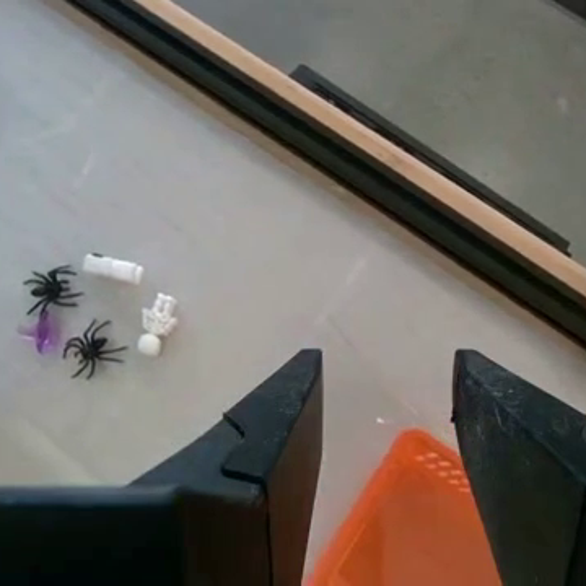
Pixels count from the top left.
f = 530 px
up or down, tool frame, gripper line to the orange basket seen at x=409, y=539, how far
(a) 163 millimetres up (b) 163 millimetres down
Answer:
b
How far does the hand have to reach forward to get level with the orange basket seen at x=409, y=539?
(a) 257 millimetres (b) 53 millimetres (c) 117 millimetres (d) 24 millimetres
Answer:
c
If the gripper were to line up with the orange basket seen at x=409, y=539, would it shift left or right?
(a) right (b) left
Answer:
a
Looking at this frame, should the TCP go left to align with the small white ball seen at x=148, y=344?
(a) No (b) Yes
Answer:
b
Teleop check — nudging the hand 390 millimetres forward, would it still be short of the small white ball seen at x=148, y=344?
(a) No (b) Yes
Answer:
a
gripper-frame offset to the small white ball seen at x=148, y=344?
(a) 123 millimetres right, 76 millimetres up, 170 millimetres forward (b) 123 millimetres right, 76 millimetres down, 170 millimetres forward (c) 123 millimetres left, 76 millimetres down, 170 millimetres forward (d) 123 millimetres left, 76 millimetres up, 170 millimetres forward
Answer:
c
